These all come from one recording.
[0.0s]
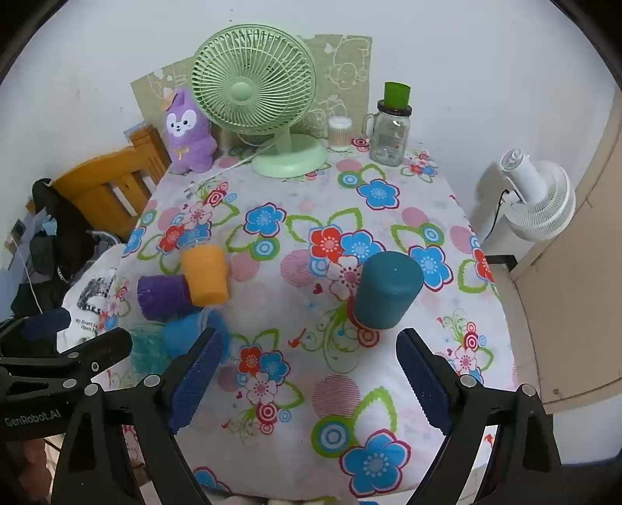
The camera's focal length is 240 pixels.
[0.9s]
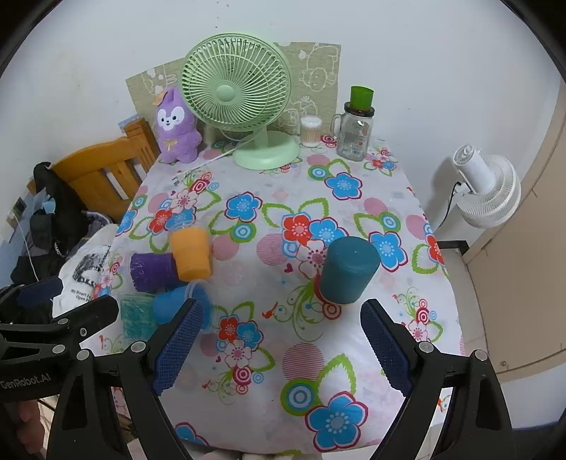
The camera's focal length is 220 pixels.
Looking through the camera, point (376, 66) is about 391 mm away.
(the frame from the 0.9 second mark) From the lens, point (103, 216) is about 754 mm away.
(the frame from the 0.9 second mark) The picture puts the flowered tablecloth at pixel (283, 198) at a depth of 437 mm.
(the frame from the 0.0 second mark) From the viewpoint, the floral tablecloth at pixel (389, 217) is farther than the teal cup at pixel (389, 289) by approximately 185 mm.
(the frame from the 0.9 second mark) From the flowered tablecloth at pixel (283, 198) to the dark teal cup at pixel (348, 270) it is 250 mm.
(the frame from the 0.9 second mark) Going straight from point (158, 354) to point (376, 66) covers 671 mm.
